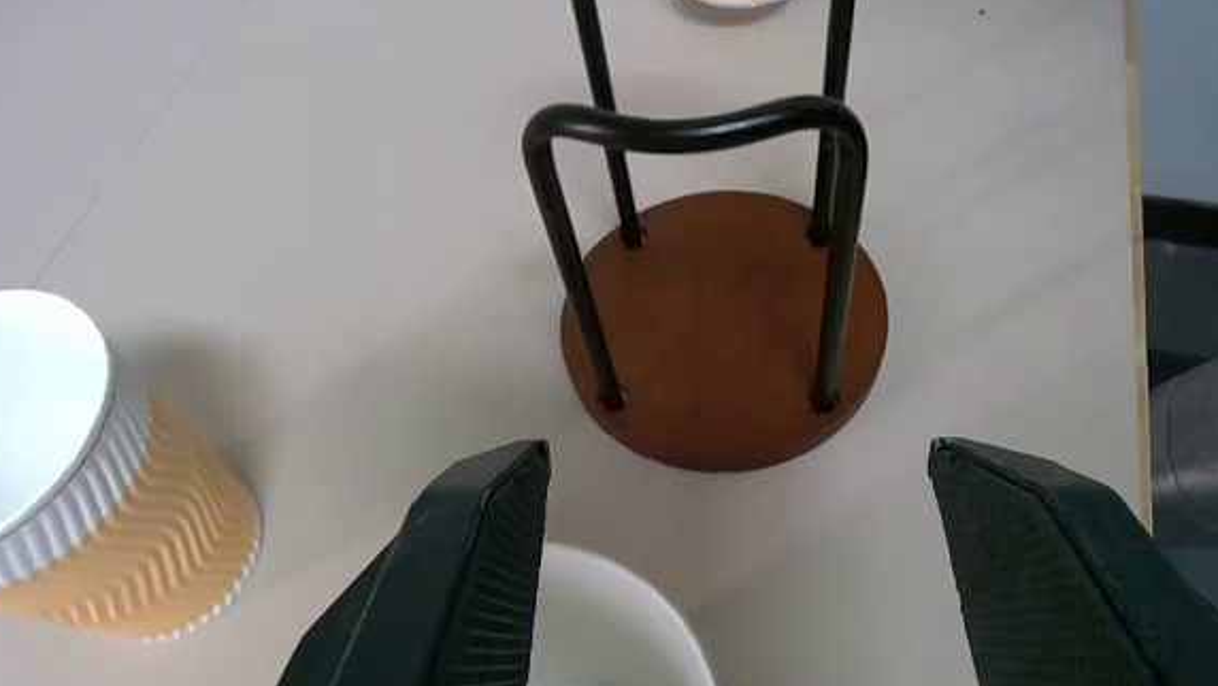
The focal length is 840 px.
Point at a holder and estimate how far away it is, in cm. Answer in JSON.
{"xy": [742, 305], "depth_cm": 27.2}
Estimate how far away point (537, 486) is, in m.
0.097
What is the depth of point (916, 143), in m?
0.307
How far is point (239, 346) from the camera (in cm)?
29.6
